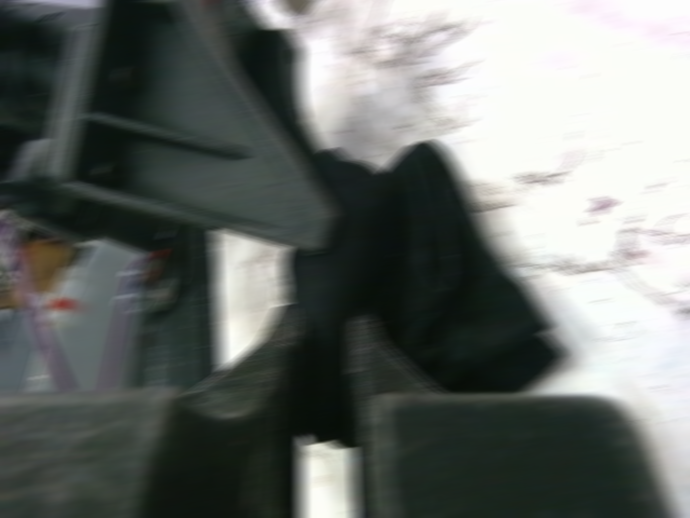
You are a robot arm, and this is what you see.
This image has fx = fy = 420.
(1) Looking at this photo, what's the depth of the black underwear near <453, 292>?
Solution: 14.1 centimeters
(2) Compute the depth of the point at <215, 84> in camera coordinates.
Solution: 13.0 centimeters
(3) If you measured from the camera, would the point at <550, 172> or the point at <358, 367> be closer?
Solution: the point at <358, 367>
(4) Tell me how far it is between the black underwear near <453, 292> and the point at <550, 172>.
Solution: 5.2 centimeters
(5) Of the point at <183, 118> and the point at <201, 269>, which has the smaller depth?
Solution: the point at <183, 118>
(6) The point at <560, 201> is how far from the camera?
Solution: 13.4 centimeters
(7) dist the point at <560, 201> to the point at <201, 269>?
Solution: 28.7 centimeters
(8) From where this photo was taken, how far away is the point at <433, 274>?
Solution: 14.5 centimeters
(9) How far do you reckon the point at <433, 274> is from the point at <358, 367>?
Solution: 6.3 centimeters
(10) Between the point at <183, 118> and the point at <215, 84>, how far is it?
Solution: 1.4 centimeters
